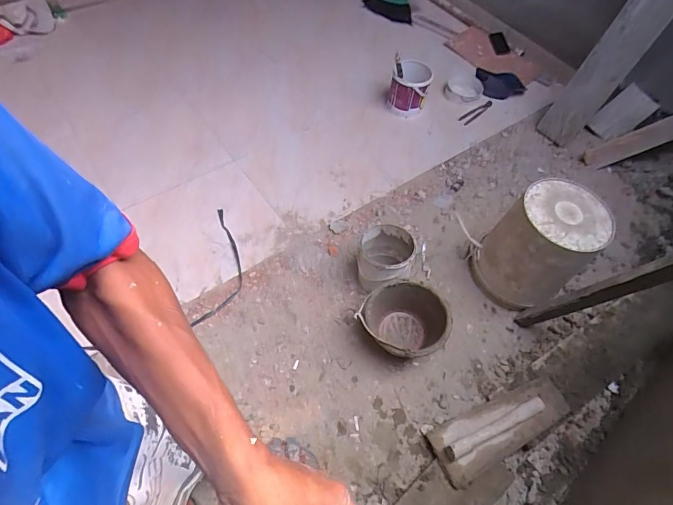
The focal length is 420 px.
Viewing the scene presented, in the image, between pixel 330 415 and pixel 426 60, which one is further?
pixel 426 60

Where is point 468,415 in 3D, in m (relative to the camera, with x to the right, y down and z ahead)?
(0.369, 0.455, 1.165)

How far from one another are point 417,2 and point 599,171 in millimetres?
1154

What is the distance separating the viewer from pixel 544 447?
1167 mm

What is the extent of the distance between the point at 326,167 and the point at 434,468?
1.144m

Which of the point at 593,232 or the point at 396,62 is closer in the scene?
the point at 593,232

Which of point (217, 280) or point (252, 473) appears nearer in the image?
point (252, 473)

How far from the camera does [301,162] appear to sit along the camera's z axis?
1.793 meters

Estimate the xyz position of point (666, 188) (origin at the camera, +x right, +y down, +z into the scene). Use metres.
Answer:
(1.284, -0.249, 1.622)

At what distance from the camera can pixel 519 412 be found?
1147 millimetres

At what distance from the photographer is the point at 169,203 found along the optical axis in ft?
4.974

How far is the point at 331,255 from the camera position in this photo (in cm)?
149.8

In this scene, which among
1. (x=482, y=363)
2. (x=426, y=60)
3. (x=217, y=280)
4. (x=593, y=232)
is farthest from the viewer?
(x=426, y=60)

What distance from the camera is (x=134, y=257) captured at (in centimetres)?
35.0

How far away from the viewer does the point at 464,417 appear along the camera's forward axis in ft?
3.808

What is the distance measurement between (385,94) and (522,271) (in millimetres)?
967

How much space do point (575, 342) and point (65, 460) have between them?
1350 millimetres

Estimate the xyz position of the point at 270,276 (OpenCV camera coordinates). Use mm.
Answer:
(-229, 82, 1447)

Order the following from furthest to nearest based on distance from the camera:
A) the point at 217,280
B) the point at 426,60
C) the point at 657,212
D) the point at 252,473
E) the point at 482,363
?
the point at 426,60, the point at 657,212, the point at 217,280, the point at 482,363, the point at 252,473

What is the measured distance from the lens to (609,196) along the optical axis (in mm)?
1589

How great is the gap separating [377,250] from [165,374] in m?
1.167

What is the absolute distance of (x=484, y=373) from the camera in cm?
124.7

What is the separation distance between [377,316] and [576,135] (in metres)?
1.171
